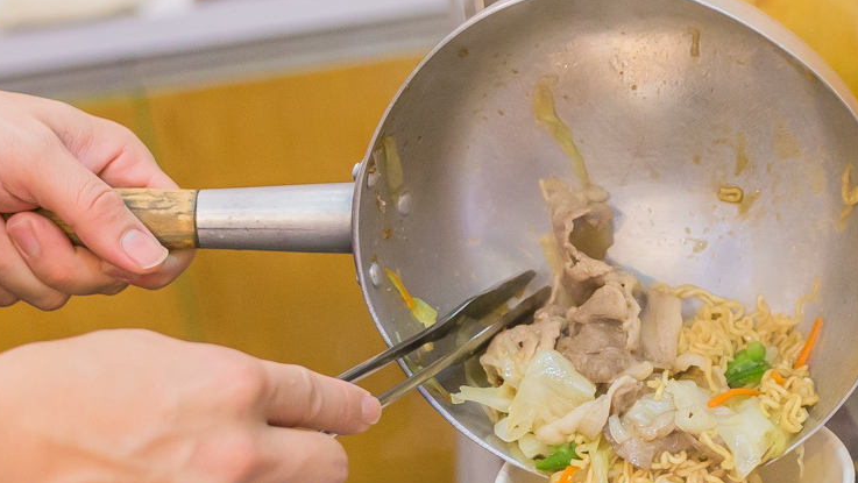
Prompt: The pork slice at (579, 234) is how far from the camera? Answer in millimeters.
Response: About 736 mm.

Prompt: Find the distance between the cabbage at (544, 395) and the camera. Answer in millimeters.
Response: About 699 mm.

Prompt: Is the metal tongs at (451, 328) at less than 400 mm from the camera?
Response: No.

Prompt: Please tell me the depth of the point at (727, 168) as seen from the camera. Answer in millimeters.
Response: About 716 mm.

